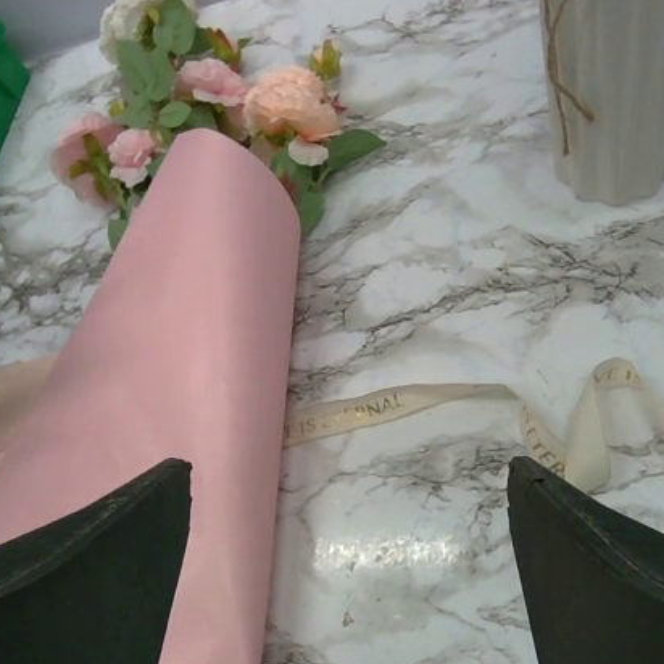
- Looking at a transparency of this image from the side where it reads correctly, is the vase to the left or right?
A. right
B. left
- A
- Fill the blank with right or left so the sentence is correct for the camera view: 'The gripper is not to the ___ of the vase.'
A. left
B. right
- B
- Is the pink paper seen at x=171, y=368 closest to the right or left edge of the photo?
A. right
B. left
- B
